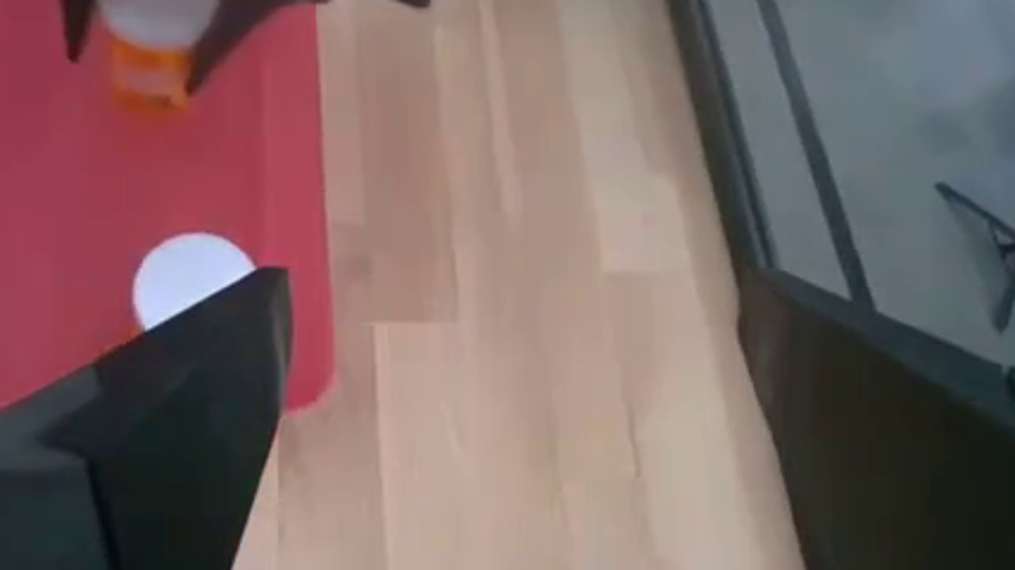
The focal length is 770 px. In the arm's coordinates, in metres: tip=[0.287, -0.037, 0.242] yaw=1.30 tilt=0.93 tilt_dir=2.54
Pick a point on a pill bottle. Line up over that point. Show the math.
Pill bottle: at (153, 36)
Going straight down, the gripper lands at: (203, 494)
Gap right in the image ≈ -0.056 m
Gap up in the image ≈ 0.148 m
Image right, in the arm's axes = (cos(yaw), sin(yaw)) = (cos(1.30), sin(1.30)) = (0.267, 0.964)
Image up, in the arm's axes = (-sin(yaw), cos(yaw)) = (-0.964, 0.267)
Move = gap right × image right + gap up × image up = -0.056 × (0.267, 0.964) + 0.148 × (-0.964, 0.267) = (-0.158, -0.014) m
Goal = tip + move = (0.287, -0.037) + (-0.158, -0.014) = (0.129, -0.051) m
Length of the move = √((-0.158)² + (-0.014)²) = 0.159 m
Lined up to begin with (within 0.02 m)? 0.159 ≥ 0.02, so no
